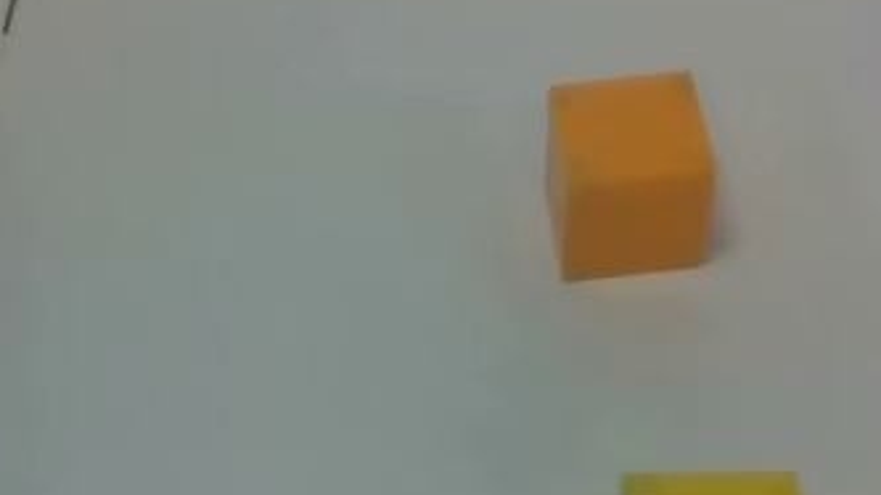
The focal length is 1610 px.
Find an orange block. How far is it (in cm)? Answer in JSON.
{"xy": [630, 165], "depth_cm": 42.1}
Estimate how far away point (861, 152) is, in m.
0.471
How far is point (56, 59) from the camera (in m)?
0.518
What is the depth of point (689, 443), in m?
0.410
